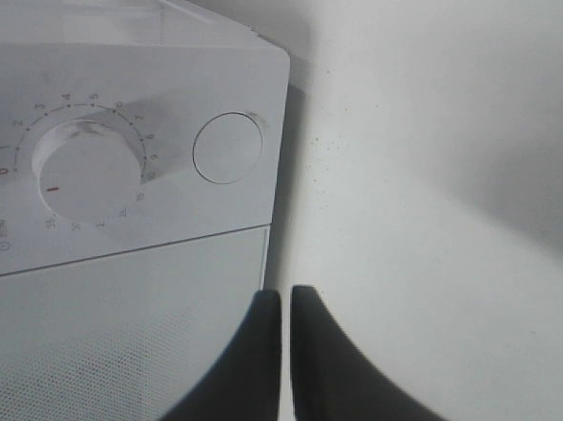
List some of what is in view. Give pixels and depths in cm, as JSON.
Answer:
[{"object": "round button", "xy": [228, 149], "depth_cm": 21.6}]

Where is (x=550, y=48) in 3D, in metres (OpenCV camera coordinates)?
(0.073, -0.044, 0.131)

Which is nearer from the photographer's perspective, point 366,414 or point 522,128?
point 366,414

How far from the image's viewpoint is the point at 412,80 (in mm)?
175

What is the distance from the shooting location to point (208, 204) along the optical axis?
22.6cm

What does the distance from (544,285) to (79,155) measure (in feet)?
0.507

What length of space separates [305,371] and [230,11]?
267 millimetres

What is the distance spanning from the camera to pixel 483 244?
0.505 ft

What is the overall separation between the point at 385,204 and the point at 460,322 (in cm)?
5.2

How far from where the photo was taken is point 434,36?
165mm

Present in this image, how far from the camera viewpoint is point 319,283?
0.770 ft

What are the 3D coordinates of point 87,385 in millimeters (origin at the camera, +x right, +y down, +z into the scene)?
(-97, 88, 245)

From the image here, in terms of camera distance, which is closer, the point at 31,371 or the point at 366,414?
the point at 366,414

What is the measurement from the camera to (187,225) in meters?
0.226

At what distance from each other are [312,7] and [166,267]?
14.2 cm

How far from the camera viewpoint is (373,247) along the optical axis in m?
0.199

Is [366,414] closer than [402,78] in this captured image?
Yes

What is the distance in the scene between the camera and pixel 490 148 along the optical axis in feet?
0.491
